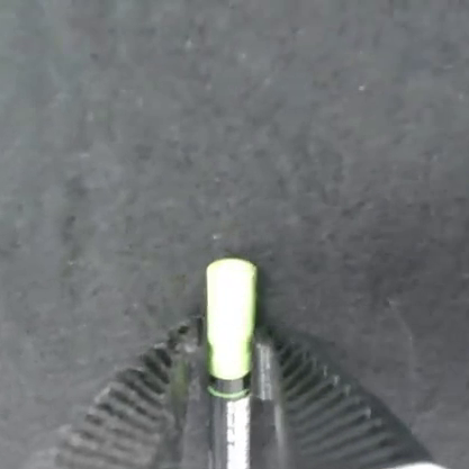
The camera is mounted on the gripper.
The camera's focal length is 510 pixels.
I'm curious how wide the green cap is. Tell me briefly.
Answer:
Around 1.1 centimetres, I'd say.
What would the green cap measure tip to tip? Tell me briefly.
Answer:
It's 2.8 centimetres long.
